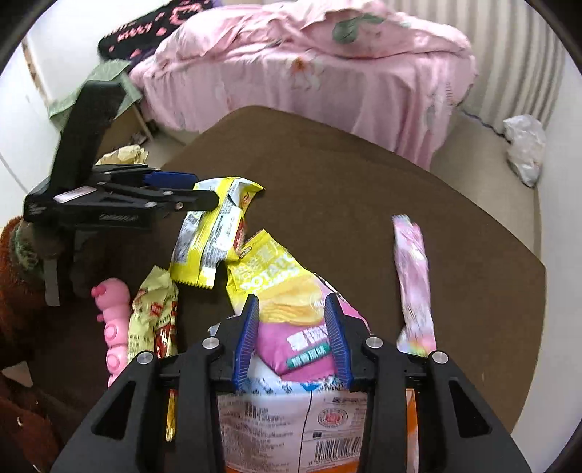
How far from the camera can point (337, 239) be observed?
0.627 ft

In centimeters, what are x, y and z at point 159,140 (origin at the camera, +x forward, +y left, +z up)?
(136.4, 99.6, 78.7)

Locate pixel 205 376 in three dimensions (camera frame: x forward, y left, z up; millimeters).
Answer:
(57, 26, -41)

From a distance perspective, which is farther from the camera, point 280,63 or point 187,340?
point 280,63

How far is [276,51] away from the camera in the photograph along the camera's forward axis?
328mm

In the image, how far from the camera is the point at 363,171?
22.9 cm

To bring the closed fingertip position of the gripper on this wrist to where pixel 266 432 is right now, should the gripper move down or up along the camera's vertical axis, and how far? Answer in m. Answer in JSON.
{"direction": "down", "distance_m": 0.055}

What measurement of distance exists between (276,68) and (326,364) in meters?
0.46

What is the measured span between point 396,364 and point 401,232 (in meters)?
0.14

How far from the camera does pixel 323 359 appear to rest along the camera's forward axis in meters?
0.10

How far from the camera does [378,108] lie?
279 millimetres

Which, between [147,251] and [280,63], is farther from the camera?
[280,63]

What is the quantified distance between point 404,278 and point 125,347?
23.0cm

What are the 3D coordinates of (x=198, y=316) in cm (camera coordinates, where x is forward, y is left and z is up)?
(16.3, 7.5, -5.8)

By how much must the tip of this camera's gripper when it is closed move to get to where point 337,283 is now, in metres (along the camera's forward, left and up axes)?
(0.044, -0.035, 0.006)

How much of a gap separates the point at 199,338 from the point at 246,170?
178 mm

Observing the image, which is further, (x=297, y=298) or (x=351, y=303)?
(x=351, y=303)

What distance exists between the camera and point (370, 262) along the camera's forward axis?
0.588ft

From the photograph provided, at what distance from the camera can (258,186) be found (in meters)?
0.22

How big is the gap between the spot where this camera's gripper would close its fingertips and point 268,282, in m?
0.03

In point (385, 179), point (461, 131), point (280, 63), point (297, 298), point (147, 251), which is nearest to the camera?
point (297, 298)

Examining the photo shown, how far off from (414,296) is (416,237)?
50mm

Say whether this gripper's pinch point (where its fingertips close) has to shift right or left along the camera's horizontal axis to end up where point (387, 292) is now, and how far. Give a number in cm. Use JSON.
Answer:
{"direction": "right", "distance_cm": 7.6}

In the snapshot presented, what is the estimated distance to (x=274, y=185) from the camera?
0.733 feet

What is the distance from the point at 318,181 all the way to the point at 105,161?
394 millimetres

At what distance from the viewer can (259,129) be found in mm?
278

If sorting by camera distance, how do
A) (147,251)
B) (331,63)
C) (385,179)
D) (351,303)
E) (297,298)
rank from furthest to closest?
(331,63) > (385,179) > (147,251) > (351,303) > (297,298)
